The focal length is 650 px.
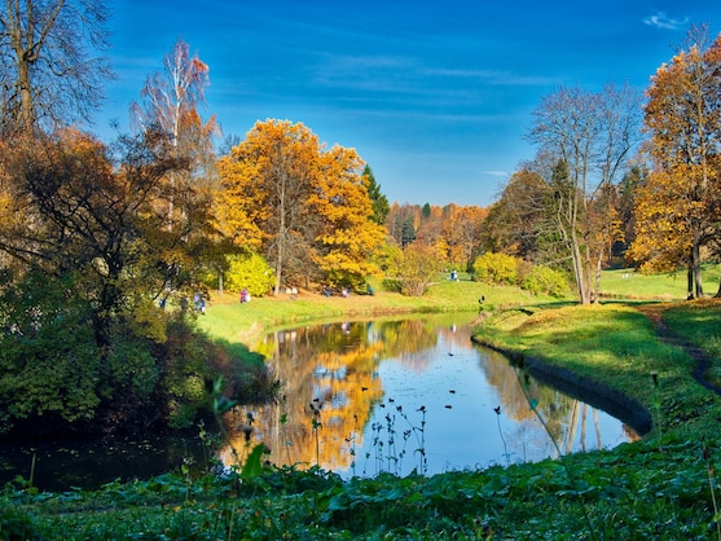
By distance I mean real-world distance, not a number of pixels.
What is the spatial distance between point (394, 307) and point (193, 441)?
1138 inches

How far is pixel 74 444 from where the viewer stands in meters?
12.6

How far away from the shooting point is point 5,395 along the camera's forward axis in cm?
1231

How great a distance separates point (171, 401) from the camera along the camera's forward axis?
45.1 ft

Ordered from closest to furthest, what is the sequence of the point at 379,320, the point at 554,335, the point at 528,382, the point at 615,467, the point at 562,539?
1. the point at 528,382
2. the point at 562,539
3. the point at 615,467
4. the point at 554,335
5. the point at 379,320

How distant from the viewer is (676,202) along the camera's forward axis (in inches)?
1070

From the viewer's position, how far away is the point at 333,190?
41142 millimetres

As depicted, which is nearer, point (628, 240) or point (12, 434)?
point (12, 434)

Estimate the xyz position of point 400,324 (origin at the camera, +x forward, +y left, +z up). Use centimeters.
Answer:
(3458, -213, -285)

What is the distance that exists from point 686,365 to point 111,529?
15222 millimetres

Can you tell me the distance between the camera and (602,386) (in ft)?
54.5

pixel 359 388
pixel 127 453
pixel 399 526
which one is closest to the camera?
pixel 399 526

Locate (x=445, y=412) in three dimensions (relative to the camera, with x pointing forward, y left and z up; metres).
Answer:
(15.13, -1.98, -3.29)

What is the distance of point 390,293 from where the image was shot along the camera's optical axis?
4617cm

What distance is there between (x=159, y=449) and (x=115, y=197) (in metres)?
5.36

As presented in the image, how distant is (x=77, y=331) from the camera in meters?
13.0

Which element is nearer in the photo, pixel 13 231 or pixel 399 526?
pixel 399 526

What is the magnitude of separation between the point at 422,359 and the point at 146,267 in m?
12.0

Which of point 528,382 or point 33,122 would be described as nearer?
point 528,382

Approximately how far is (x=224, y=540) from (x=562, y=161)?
28773mm

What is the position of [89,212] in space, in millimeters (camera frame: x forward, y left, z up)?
(13590, 5611, 1195)

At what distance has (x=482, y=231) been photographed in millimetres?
67639

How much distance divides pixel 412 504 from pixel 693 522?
1947 mm
